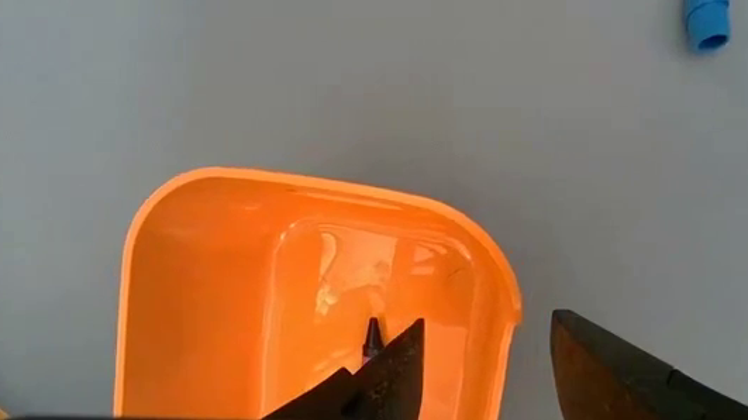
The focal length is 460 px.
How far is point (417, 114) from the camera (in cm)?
16.2
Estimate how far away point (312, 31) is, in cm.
16.5
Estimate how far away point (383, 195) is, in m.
0.105
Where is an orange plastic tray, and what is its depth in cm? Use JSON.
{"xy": [272, 255], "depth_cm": 16.8}
